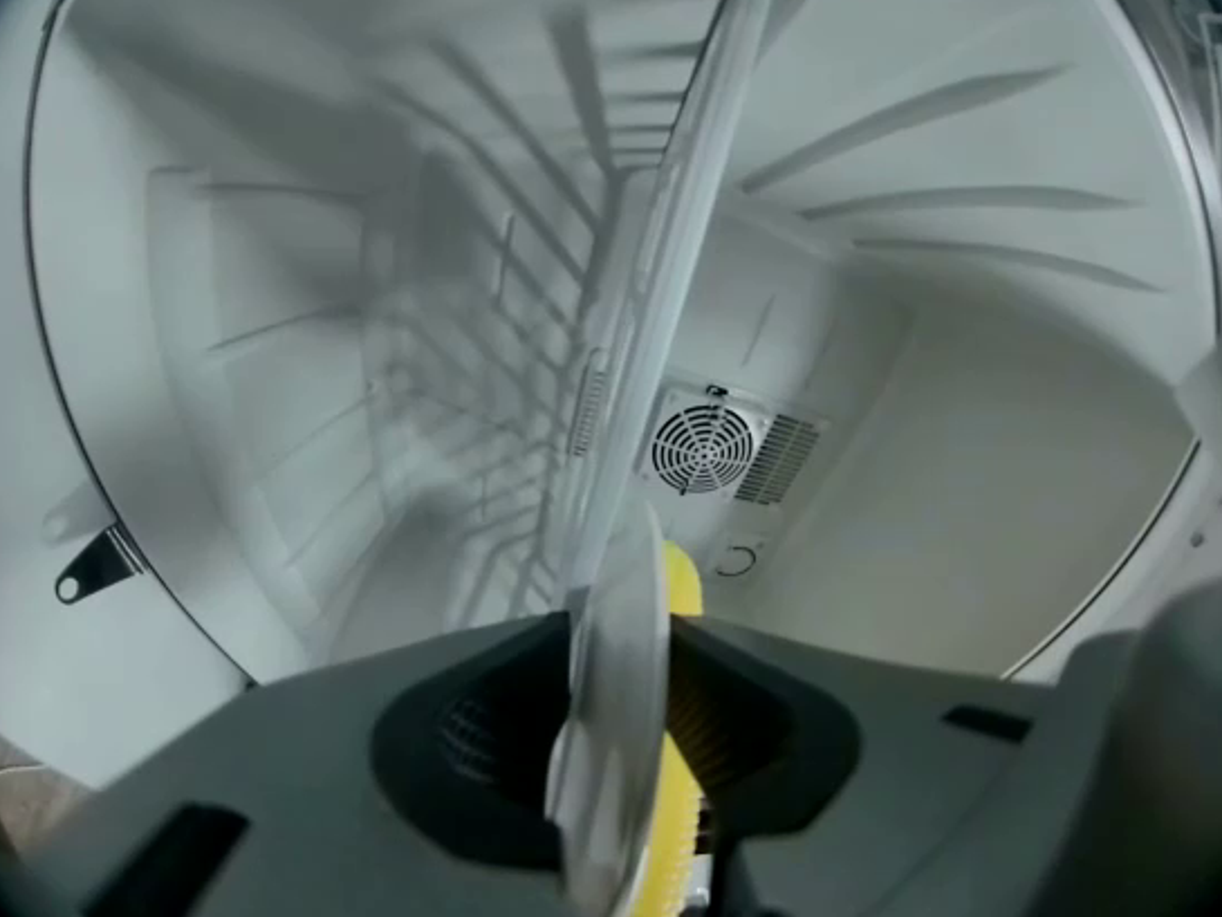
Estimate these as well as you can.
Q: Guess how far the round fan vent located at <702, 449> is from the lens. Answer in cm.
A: Looks like 25.9 cm.
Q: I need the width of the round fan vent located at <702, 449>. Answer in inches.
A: It's about 3.2 in across.
